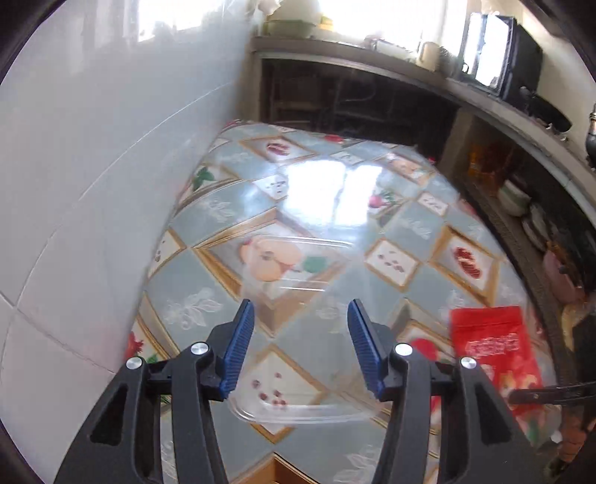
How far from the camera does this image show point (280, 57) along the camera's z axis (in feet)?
2.41

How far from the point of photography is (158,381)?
6.0 centimetres

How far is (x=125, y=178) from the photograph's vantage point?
0.18 meters

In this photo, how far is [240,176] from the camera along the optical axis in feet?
1.14

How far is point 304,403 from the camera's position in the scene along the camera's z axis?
156 millimetres

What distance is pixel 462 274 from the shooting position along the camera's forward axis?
26.7 cm

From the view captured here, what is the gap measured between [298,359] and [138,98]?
1.052 feet

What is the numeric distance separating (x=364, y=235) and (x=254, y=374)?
0.713 feet

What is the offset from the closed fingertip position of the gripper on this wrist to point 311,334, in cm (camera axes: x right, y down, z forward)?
(1.3, 4.2, 6.9)

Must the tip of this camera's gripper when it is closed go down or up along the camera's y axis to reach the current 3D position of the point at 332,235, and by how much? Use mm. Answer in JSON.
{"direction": "up", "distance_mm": 55}

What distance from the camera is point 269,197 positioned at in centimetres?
32.4

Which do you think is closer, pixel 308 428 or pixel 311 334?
pixel 308 428

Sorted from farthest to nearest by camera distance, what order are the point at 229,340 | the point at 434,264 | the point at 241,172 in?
1. the point at 241,172
2. the point at 434,264
3. the point at 229,340

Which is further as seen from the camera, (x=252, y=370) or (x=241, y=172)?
(x=241, y=172)

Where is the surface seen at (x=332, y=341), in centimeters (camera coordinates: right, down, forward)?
(3.2, 8.2, 19.7)

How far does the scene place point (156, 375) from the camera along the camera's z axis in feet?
0.21

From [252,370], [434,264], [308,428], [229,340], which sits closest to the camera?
[229,340]

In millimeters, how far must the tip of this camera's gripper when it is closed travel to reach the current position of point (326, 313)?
93

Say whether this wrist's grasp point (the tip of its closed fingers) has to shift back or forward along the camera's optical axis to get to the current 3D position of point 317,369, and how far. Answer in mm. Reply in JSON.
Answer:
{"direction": "forward", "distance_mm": 47}

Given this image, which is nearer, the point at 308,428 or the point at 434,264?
the point at 308,428

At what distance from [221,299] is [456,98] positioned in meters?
1.22

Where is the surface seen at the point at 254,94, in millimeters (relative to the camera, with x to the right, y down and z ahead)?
(-200, -718, 859)

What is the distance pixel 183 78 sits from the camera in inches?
9.92

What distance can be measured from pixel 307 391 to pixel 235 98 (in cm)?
79.0

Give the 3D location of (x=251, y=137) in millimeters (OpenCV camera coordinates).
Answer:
(-102, -252, 457)

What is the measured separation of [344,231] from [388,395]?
0.25m

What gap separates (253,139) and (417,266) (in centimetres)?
40.7
